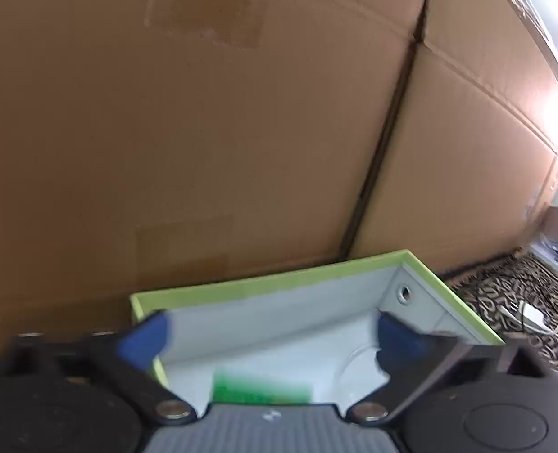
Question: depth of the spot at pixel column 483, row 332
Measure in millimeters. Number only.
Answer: 253

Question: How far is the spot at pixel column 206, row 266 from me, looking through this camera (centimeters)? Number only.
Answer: 23.1

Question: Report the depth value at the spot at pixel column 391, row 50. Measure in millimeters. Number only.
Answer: 216

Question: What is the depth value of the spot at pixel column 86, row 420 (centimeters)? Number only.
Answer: 4.9

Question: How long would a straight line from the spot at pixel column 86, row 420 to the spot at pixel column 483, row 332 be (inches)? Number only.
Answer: 12.1

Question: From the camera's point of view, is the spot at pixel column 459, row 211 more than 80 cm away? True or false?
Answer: false

